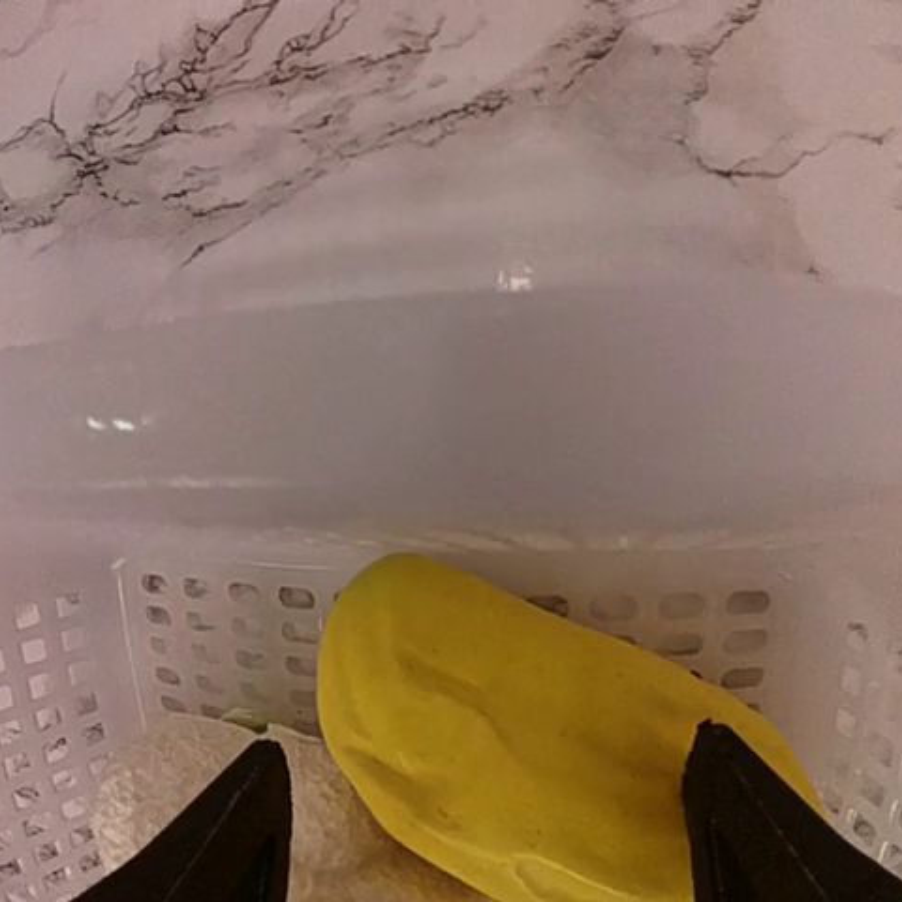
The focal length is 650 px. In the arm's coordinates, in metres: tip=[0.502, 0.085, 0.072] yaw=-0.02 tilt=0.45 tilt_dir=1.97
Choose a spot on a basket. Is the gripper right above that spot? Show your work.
Basket: pixel (824, 502)
Spot straight below the gripper: (496, 739)
Error right in the image ≈ 0.071 m
Error up in the image ≈ 0.035 m
Image right, in the arm's axes = (cos(yaw), sin(yaw)) = (cos(-0.02), sin(-0.02)) = (1.000, -0.020)
Image up, in the arm's axes = (-sin(yaw), cos(yaw)) = (0.020, 1.000)
Move = error right * image right + error up * image up = 0.071 * (1.000, -0.020) + 0.035 * (0.020, 1.000) = (0.072, 0.034) m
Goal = tip + move = (0.502, 0.085) + (0.072, 0.034) = (0.574, 0.119) m
Distance to move = sqrt(0.072^2 + 0.034^2) = 0.080 m
Lined up (within 0.02 m)? 0.080 >= 0.02, so no
